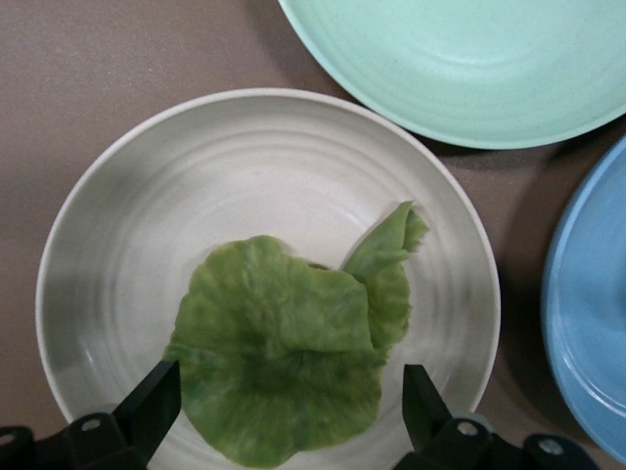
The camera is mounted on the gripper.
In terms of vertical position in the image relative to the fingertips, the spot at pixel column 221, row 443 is further down.
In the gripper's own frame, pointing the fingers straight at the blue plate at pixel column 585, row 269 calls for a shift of 14.4 cm to the right and 4.5 cm up.
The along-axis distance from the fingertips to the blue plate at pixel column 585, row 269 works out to 2.7 cm.
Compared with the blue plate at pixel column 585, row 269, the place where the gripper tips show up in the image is lower.
